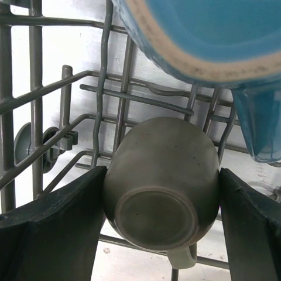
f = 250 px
<question>What's the fingertip-to-target distance if the target is the small upturned grey-olive mug at 159,182?
a: 1.0 cm
b: 8.4 cm
c: 4.1 cm
d: 2.0 cm</question>
<answer>c</answer>
